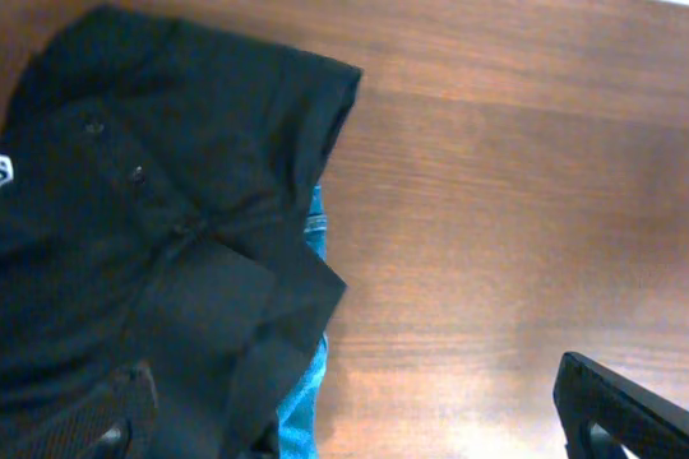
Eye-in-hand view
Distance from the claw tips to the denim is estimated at 27.4 cm.
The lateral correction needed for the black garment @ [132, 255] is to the left.
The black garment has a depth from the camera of 22.5 cm.
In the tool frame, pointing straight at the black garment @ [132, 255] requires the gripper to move down.
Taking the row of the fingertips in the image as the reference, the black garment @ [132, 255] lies above it.
